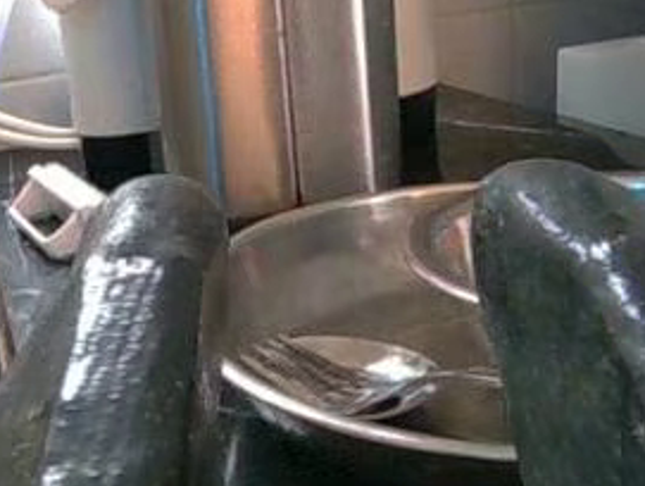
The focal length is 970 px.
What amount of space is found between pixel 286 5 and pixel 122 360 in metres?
0.336

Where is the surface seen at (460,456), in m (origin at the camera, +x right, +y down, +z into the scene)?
(0.026, 0.041, 0.192)

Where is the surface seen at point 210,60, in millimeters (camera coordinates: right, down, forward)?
(-46, -75, 385)

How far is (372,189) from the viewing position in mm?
423

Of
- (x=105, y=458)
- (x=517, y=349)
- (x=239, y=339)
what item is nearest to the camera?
(x=105, y=458)

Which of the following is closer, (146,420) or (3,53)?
(146,420)

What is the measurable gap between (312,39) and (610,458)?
1.102 feet

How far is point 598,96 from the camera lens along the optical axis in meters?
0.617

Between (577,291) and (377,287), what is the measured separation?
24.8cm

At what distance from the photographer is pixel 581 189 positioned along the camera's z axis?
86 millimetres

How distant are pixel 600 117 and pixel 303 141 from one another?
28.3cm

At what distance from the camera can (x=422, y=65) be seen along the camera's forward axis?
0.532m

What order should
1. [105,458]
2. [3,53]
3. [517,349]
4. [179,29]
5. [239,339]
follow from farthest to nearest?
[3,53] > [179,29] > [239,339] > [517,349] > [105,458]

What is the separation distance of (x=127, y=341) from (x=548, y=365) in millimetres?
36

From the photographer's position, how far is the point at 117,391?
0.199 ft

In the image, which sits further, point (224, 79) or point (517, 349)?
point (224, 79)

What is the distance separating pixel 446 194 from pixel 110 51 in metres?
0.200

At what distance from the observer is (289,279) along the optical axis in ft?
1.056

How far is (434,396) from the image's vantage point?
0.252 m

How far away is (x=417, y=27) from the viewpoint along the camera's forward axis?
1.695 feet

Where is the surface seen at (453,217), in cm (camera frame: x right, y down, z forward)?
(3.8, -0.8, 29.2)

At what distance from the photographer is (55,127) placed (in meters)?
0.521

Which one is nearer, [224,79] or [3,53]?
[224,79]
